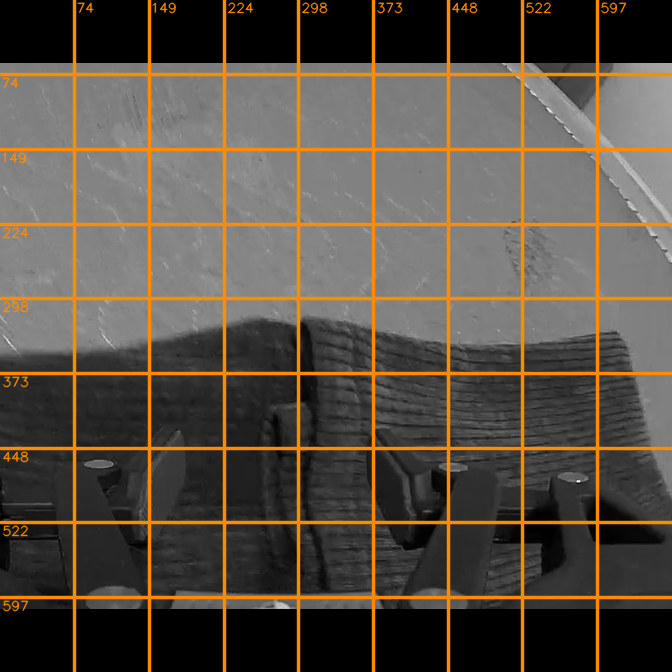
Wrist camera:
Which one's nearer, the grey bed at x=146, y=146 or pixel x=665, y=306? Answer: the grey bed at x=146, y=146
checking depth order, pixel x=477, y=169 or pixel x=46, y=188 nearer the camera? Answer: pixel x=46, y=188
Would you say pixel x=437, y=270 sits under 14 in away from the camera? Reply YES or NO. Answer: NO
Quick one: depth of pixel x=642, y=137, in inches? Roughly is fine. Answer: approx. 50 in
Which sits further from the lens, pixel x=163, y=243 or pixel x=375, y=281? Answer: pixel x=375, y=281
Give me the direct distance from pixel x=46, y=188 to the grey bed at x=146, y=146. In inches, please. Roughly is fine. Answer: approx. 4 in
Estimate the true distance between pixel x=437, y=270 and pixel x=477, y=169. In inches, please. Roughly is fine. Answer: approx. 10 in
